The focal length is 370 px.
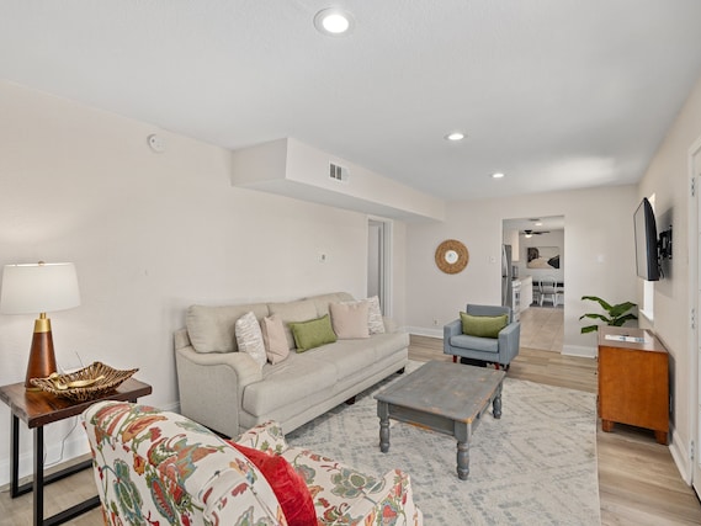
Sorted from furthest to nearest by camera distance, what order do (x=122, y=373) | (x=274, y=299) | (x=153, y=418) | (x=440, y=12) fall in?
1. (x=274, y=299)
2. (x=122, y=373)
3. (x=440, y=12)
4. (x=153, y=418)

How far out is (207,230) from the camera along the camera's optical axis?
3.34 meters

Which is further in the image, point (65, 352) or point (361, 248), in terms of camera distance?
point (361, 248)

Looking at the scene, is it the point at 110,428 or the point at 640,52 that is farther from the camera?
the point at 640,52

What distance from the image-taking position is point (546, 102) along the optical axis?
243 centimetres

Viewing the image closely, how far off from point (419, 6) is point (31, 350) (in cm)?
262

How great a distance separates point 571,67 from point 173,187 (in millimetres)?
2913

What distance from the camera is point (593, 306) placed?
5.18 m

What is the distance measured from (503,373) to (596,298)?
258cm

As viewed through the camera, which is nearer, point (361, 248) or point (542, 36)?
point (542, 36)

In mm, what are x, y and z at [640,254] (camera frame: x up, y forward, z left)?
(76, 3212, -2521)

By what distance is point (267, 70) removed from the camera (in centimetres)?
206

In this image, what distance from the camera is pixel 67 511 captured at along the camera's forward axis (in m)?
1.94

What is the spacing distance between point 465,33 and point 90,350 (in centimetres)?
300

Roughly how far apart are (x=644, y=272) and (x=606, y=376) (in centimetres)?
89

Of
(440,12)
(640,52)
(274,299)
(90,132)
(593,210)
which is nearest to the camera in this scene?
(440,12)

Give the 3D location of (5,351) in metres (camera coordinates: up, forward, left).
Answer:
(-0.53, 2.24, 2.07)

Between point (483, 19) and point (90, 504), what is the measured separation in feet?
10.2

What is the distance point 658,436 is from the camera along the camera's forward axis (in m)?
2.73

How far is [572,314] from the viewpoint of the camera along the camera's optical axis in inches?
209

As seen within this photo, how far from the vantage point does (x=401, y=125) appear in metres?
2.86

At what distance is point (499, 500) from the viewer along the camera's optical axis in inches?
81.6

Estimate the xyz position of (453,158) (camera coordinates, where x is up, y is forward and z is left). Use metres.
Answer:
(1.06, 3.74, -1.05)
